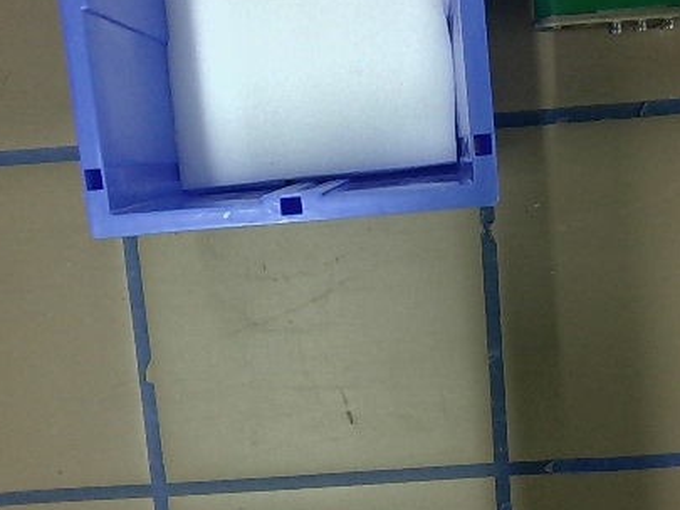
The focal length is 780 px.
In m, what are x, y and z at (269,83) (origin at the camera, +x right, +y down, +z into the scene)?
(-0.042, -0.104, 0.477)

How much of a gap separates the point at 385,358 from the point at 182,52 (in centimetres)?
23.3

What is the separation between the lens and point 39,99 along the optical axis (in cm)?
53.1

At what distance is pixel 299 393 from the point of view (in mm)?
535

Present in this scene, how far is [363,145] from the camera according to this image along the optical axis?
0.477m

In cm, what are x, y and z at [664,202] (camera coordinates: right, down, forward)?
(20.8, -3.4, 48.3)

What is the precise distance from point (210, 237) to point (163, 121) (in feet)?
0.296

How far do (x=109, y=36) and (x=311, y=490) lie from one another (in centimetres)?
32.1

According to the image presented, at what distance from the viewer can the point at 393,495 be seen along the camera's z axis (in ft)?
1.748

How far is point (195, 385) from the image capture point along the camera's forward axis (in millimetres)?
545

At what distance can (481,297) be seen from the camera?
1.665 feet

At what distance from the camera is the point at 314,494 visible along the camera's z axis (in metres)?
0.542

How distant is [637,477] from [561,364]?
0.309 feet

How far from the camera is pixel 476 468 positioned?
1.713 ft

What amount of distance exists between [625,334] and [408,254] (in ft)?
0.500

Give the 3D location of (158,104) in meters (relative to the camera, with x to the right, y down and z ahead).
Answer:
(-0.105, -0.087, 0.463)

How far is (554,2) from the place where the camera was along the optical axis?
41.3cm

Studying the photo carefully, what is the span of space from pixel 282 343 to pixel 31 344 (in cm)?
17.6
